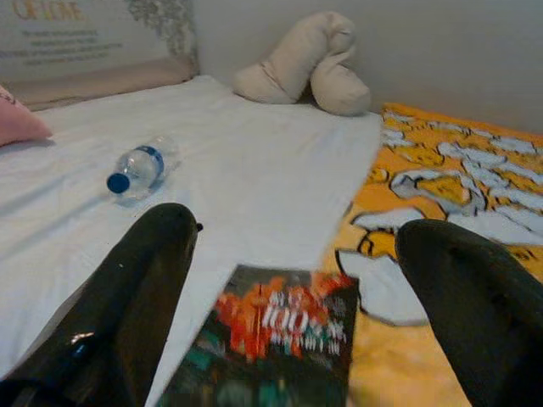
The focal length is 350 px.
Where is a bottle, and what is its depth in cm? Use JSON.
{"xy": [146, 164], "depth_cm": 52.7}
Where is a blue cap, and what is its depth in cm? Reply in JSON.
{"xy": [117, 181], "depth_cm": 48.1}
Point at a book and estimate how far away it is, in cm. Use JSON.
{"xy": [272, 347], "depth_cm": 30.5}
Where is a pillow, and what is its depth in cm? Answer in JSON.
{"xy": [70, 51], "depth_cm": 90.7}
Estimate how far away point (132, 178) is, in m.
0.500
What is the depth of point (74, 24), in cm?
90.6
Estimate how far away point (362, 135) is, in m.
0.931
